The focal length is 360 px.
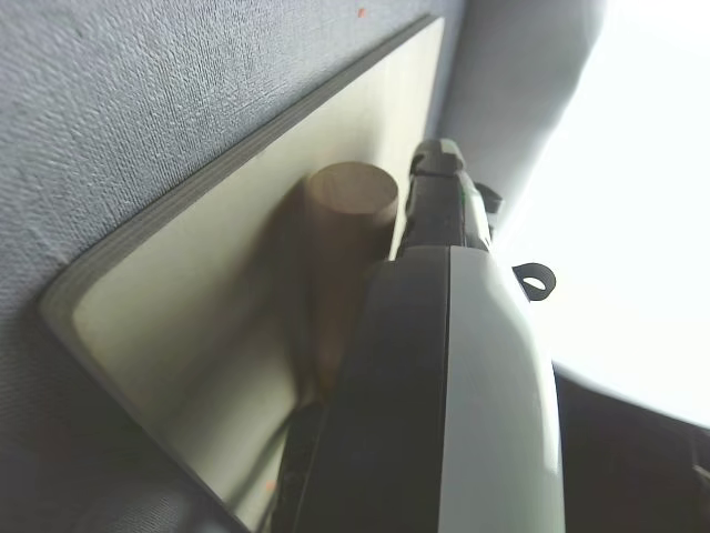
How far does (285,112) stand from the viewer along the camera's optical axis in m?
0.102

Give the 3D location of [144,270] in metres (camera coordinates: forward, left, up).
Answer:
(0.069, 0.045, 0.003)

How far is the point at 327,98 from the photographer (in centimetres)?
11.2

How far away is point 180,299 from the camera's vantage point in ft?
0.263

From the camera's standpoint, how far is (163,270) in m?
0.073

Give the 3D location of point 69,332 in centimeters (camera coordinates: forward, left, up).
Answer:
(6.0, 5.1, -0.8)

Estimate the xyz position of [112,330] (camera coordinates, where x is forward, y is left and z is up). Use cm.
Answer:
(6.6, 4.9, -0.9)

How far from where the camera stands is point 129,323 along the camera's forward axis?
6.9cm

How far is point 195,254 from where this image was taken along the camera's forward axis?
3.17 inches

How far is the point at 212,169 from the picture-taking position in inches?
3.24

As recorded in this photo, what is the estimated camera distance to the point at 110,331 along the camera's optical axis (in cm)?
6.6

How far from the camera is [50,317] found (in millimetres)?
58
